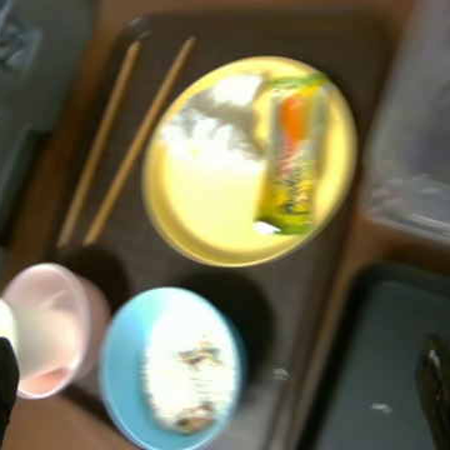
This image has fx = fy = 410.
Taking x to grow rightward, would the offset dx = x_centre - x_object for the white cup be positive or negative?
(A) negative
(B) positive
B
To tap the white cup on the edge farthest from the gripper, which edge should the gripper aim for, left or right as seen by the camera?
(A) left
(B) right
A
